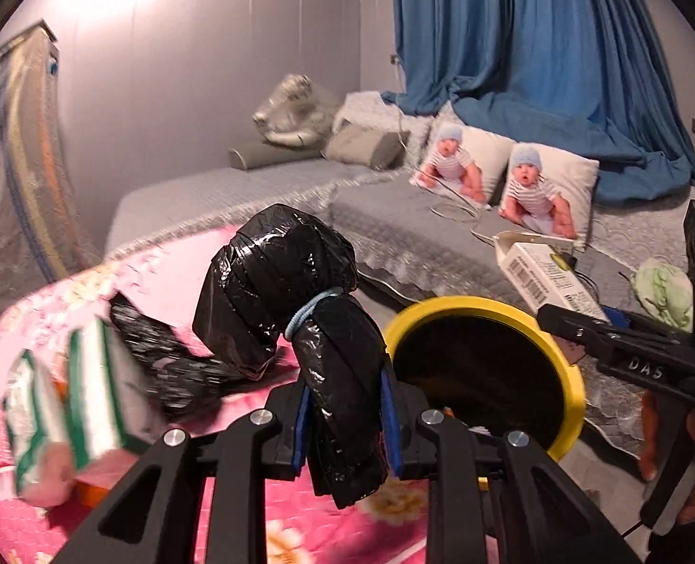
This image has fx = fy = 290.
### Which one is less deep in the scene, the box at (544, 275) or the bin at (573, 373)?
It's the box.

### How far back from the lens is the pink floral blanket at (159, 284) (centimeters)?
I'd say 36.8 cm.

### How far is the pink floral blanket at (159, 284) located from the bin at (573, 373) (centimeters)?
I'd say 59.0 cm.

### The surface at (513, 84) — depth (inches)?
43.3 in or so.

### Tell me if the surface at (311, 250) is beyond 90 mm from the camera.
Yes.

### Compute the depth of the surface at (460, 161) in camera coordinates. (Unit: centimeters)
Close to 109.7 cm.

